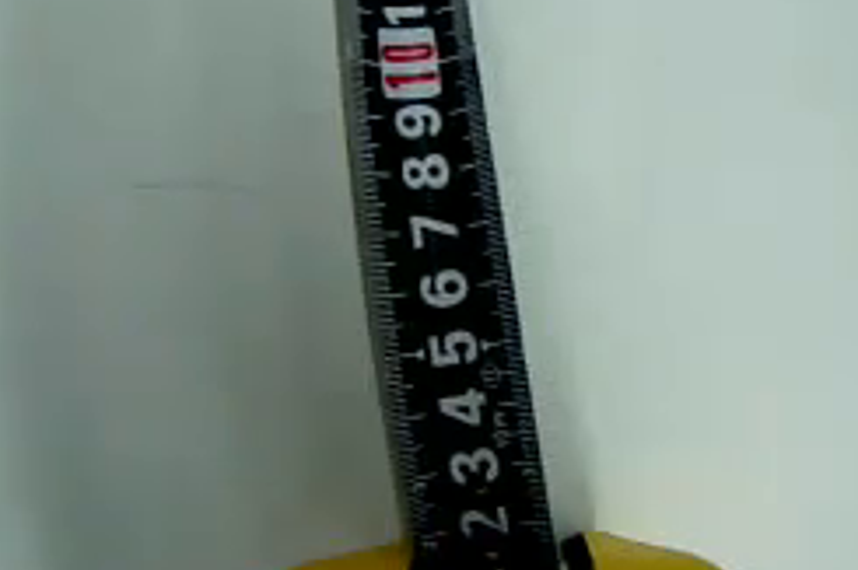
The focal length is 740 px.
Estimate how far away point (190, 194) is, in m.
0.14
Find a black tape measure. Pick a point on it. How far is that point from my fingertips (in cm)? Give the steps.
Where the fingertips would meet: pixel (529, 530), depth ≈ 12.5 cm
Black tape measure: pixel (432, 222), depth ≈ 11.9 cm
Forward = object depth - fingertip depth = 11.9 - 12.5 = -0.6 cm
Right of the fingertips ≈ -1.6 cm
Down from the fingertips ≈ -5.7 cm
Straight-line distance = √(forward² + right² + down²) = √((-0.6)² + (-1.6)² + (-5.7)²) = 6.0 cm
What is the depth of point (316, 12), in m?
0.14
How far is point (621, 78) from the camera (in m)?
0.14
